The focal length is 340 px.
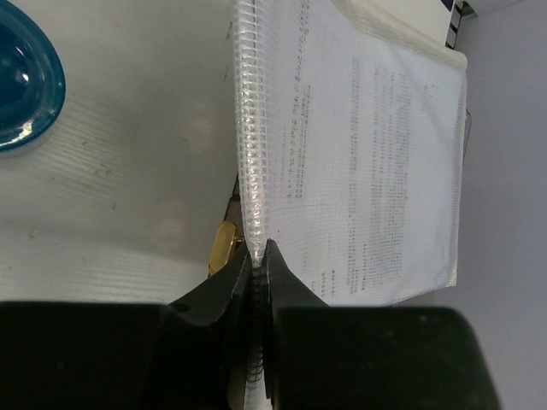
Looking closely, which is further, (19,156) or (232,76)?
(232,76)

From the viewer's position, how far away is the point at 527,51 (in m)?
0.41

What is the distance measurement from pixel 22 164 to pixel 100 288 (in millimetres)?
89

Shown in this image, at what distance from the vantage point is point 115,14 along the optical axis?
8.35 inches

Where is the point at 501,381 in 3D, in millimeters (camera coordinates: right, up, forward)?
(243, -183, 354)

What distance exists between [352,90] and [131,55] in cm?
15.5

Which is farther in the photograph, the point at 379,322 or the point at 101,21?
the point at 101,21

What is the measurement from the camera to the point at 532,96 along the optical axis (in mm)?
396

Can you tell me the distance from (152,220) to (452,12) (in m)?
0.49

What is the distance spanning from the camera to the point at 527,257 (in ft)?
1.18

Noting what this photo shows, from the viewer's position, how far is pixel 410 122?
288 mm

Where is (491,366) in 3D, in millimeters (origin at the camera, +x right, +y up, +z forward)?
(237, -170, 361)

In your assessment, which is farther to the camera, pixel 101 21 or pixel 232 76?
pixel 232 76

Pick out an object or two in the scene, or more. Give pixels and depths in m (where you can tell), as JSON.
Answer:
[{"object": "clear document sleeve", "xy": [359, 154]}, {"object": "blue tub", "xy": [21, 85], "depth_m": 0.133}]

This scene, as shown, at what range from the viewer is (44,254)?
0.20 m

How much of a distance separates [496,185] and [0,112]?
0.47m

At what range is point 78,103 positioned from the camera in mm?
205

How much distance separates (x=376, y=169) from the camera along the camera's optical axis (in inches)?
10.50
